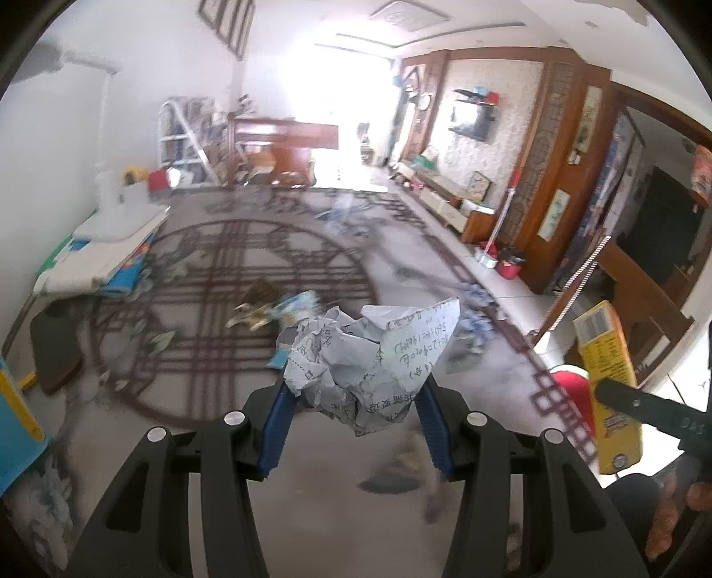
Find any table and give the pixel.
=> (187, 311)
